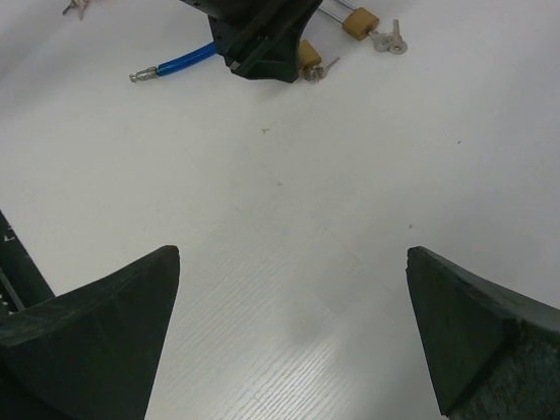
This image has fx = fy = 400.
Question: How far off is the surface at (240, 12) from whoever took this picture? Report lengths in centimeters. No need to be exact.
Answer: Its depth is about 30 centimeters.

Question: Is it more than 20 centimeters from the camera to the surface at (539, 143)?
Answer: yes

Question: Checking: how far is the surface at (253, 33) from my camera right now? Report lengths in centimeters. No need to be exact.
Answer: Roughly 32 centimeters.

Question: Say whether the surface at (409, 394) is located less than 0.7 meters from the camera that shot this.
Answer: yes

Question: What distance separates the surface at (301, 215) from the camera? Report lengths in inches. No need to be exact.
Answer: 15 inches or so.

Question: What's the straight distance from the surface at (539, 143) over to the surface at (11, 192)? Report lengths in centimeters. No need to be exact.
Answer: Somewhere around 54 centimeters.

